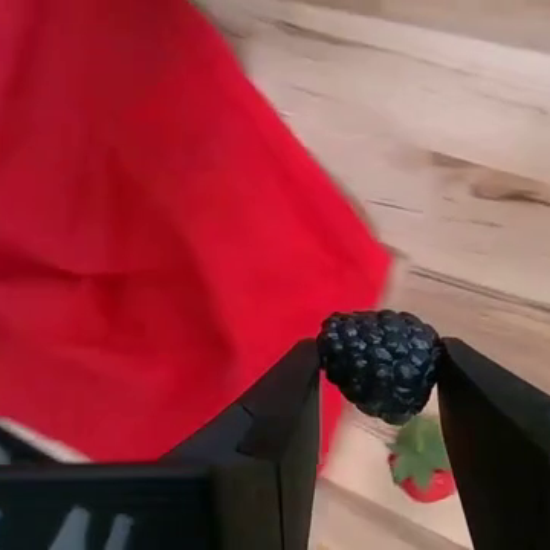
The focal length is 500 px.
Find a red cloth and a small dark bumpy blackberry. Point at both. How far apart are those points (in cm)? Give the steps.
Red cloth: pixel (130, 242), depth ≈ 25.8 cm
Small dark bumpy blackberry: pixel (378, 344), depth ≈ 10.0 cm
Offset in the image plane ≈ 12.0 cm
Depth offset = 25.8 − 10.0 = 15.8 cm
Distance = √(offset in the image plane² + depth offset²) = √(12.0² + 15.8²) = 19.8 cm
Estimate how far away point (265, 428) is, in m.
0.067
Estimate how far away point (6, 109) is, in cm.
27.5
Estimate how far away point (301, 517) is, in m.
0.078
